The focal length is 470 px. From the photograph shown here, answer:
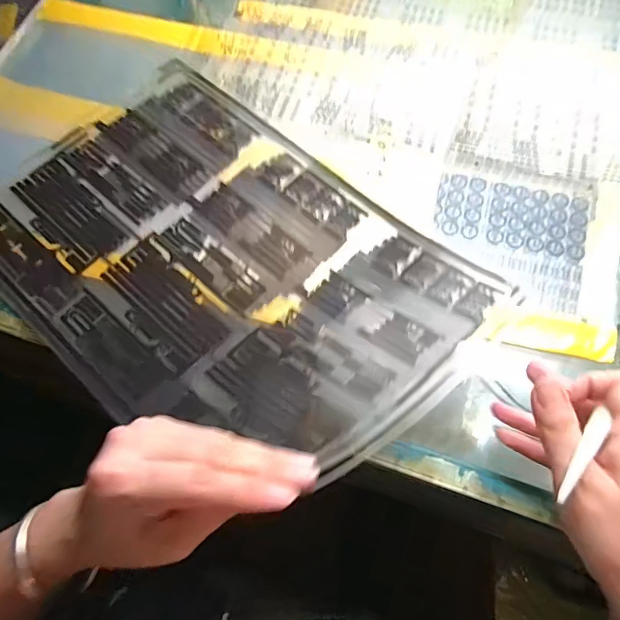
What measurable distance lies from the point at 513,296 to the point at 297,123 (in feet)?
0.863

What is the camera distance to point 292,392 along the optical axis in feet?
1.063

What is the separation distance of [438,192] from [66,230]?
329 millimetres

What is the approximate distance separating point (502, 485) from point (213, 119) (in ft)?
1.352

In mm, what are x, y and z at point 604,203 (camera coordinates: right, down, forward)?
(255, -89, 423)

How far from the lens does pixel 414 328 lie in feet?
1.146

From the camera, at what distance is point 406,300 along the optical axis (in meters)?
0.371

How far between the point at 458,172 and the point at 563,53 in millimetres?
191

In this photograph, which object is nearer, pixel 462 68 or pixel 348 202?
pixel 348 202

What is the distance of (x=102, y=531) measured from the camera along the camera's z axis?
223 mm

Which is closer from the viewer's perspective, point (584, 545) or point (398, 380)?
point (584, 545)

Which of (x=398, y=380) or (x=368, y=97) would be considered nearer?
(x=398, y=380)

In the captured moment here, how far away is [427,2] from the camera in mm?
553

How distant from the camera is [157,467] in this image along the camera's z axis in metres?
0.208

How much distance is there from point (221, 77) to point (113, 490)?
1.426ft

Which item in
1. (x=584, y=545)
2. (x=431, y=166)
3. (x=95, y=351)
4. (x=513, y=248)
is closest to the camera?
(x=584, y=545)

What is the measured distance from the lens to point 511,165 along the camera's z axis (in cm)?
44.7

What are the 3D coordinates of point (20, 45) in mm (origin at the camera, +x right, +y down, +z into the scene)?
(-302, -271, 541)

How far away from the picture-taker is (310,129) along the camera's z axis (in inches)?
18.66

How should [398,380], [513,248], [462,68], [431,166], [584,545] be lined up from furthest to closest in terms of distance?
[462,68] > [431,166] > [513,248] > [398,380] > [584,545]

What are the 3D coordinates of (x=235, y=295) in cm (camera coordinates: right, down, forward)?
(-6.1, -1.0, 39.1)

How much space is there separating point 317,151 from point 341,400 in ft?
0.839

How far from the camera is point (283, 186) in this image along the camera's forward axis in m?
0.442
